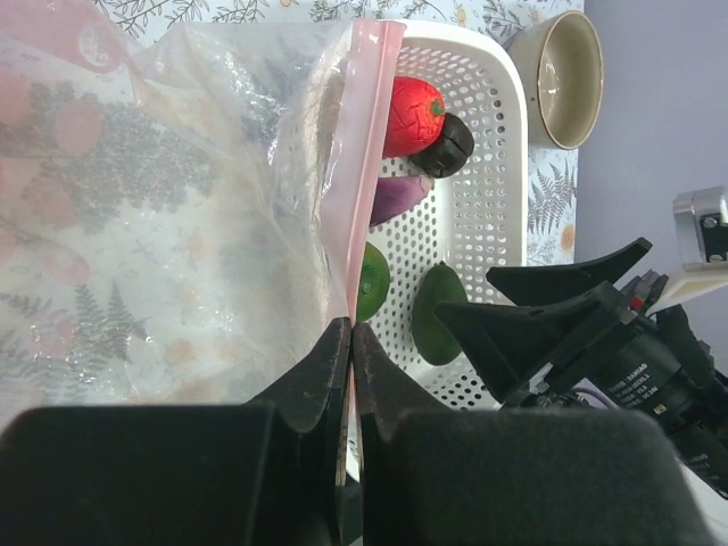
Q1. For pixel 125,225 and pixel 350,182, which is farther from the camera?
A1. Pixel 125,225 is further away.

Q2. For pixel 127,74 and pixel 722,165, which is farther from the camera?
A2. Pixel 722,165 is further away.

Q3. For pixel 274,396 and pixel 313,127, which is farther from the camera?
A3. Pixel 313,127 is further away.

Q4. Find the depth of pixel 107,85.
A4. It's about 27.3 centimeters away.

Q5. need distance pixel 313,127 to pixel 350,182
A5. About 14.4 centimeters.

